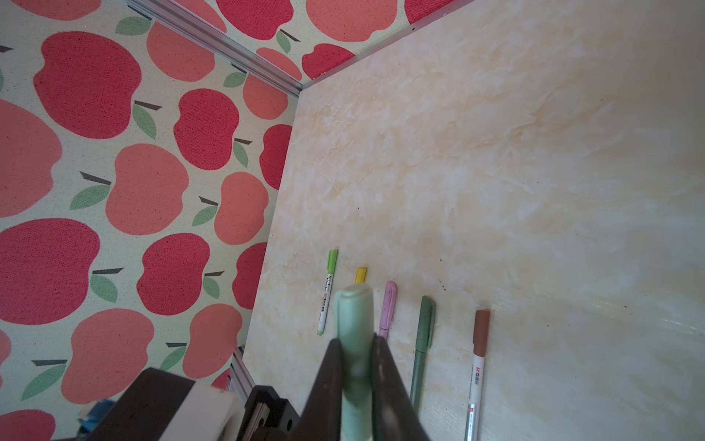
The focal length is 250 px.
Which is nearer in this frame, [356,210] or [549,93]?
[549,93]

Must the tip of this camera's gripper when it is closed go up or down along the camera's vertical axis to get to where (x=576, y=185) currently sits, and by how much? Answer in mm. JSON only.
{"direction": "up", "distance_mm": 71}

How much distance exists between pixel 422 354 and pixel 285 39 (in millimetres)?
645

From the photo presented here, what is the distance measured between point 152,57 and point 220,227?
38.4cm

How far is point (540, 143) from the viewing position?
247 mm

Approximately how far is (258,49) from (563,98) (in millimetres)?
653

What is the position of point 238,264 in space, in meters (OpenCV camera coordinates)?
(-0.329, 0.142, 0.686)

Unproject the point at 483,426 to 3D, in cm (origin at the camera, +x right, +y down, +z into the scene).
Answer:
(12.4, 19.8, 23.9)

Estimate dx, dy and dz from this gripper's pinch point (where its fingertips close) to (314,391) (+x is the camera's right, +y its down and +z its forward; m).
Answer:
(-0.010, -0.004, -0.027)

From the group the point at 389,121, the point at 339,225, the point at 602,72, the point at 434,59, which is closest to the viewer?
the point at 602,72

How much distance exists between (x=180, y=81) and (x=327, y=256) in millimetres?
519

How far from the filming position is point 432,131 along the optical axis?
34.5cm

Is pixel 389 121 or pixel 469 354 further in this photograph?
pixel 389 121

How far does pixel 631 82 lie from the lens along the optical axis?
0.206 m

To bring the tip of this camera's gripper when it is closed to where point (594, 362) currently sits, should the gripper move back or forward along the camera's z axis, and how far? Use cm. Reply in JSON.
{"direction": "forward", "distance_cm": 9.9}

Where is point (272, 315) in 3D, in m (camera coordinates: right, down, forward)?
(-0.199, 0.233, 0.580)

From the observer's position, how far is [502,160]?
27.1cm

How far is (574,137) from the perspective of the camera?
22.8 centimetres

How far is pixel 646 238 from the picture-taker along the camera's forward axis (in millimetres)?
185

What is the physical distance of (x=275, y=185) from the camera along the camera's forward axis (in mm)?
740

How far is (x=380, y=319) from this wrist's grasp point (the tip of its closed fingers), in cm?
26.1

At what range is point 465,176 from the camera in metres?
0.298

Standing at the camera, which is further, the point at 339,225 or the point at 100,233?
the point at 100,233

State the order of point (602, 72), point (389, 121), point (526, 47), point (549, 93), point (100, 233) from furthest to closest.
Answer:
point (100, 233), point (389, 121), point (526, 47), point (549, 93), point (602, 72)

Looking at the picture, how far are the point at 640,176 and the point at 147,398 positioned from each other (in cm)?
33.7

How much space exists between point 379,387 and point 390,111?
0.402 metres

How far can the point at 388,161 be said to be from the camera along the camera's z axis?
39.6 cm
